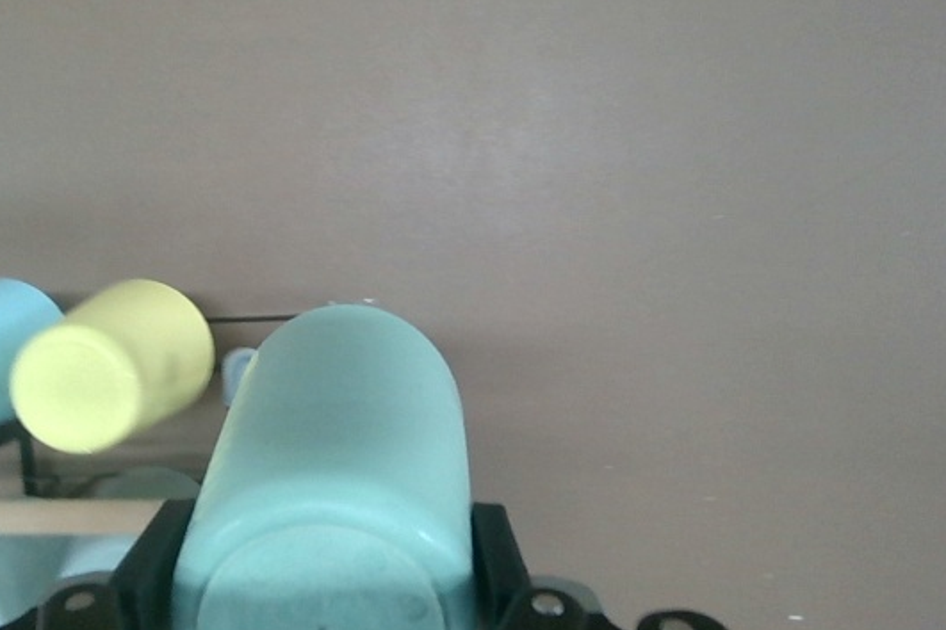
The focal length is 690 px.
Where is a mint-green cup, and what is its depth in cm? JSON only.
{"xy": [326, 586], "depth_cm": 11.9}
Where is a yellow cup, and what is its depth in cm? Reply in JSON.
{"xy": [123, 362], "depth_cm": 29.2}
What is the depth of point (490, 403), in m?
0.45
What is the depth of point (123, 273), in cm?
45.1
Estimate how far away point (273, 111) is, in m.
0.44
